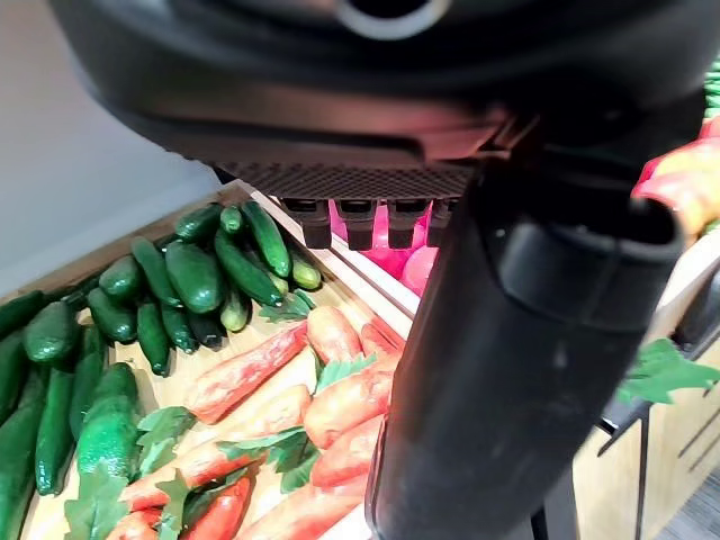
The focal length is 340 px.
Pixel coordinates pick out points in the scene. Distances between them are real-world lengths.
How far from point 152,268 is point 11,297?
308 millimetres

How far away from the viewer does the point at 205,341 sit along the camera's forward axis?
0.40 meters

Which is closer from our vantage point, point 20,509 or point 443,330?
point 443,330

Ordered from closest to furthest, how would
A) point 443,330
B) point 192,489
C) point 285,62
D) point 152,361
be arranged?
point 285,62
point 443,330
point 192,489
point 152,361

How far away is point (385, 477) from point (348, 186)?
0.08 metres

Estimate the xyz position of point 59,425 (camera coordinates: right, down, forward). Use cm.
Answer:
(-31.9, 14.0, 33.6)

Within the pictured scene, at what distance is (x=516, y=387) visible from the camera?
0.06m

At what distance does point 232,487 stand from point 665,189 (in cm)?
40.5

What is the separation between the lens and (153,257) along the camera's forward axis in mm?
470

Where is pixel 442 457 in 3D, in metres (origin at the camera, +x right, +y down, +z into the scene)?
(0.014, 0.038, 0.075)

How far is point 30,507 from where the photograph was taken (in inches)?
11.41

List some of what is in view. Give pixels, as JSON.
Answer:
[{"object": "carrots", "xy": [270, 410]}]

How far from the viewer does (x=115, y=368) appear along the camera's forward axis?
1.203ft

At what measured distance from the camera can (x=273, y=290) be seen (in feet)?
1.33

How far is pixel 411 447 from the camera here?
0.260ft

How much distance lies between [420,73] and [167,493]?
1.020 feet

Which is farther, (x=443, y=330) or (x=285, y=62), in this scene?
(x=443, y=330)

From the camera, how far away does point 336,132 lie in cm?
5.4
